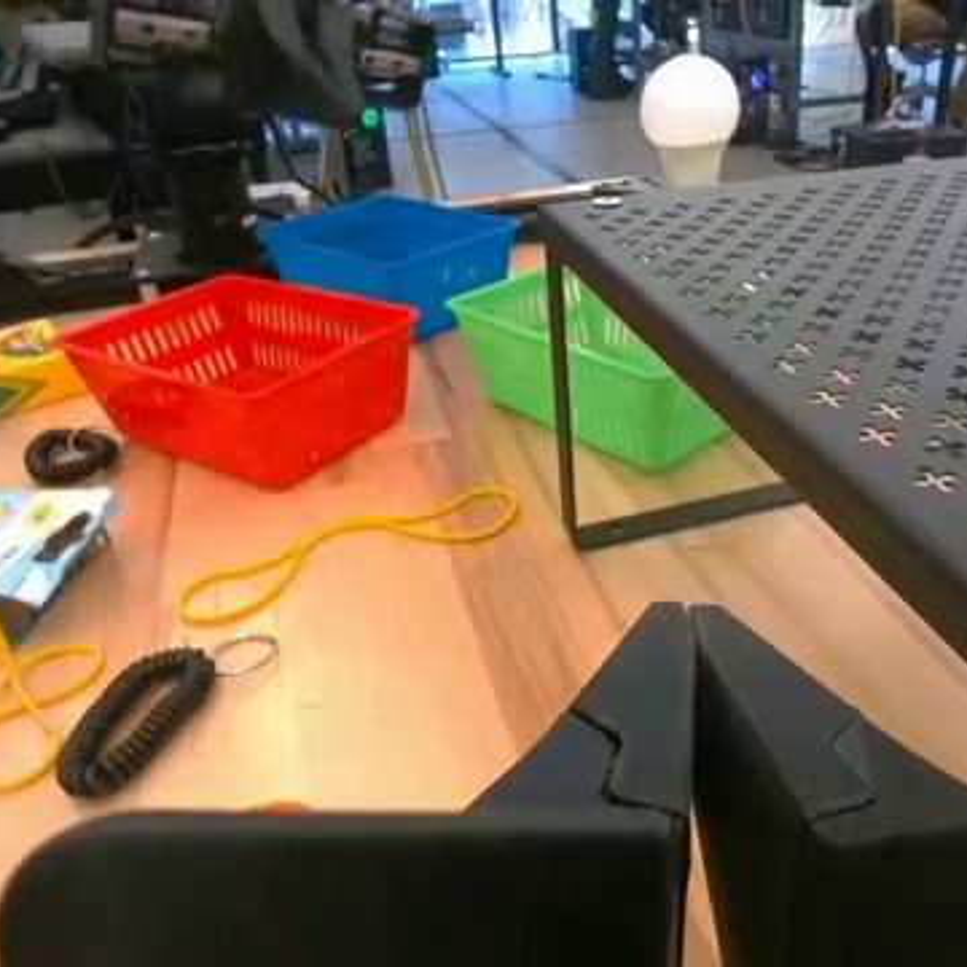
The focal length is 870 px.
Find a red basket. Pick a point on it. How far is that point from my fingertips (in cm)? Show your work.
Where the fingertips would meet: pixel (700, 636), depth ≈ 10.9 cm
Red basket: pixel (202, 398), depth ≈ 38.7 cm
Ahead = object depth - fingertip depth = 38.7 - 10.9 = 27.8 cm
Right of the fingertips ≈ -19.5 cm
Down from the fingertips ≈ -5.8 cm
Straight-line distance = √(ahead² + right² + down²) = √(27.8² + (-19.5)² + (-5.8)²) = 34.4 cm
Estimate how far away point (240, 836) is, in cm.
3.4
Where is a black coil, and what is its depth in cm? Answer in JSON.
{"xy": [95, 769], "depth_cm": 26.1}
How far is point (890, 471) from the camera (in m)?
0.138
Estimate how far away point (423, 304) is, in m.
0.541
